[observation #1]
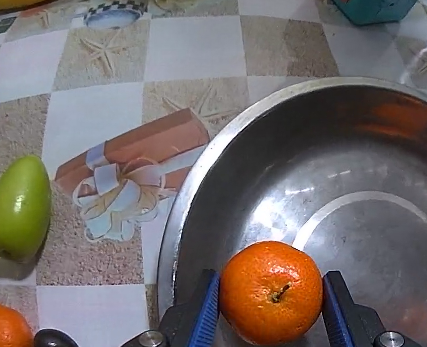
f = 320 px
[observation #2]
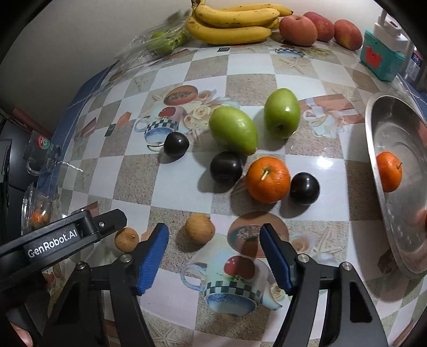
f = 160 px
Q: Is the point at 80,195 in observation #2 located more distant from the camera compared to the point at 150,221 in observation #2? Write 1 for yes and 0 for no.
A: 1
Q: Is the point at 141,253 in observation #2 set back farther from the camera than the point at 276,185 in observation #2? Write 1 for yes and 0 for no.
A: 0
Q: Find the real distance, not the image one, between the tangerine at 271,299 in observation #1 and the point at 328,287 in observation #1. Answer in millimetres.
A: roughly 20 mm
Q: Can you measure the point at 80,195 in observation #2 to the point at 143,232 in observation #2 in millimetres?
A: Somewhere around 160 mm.
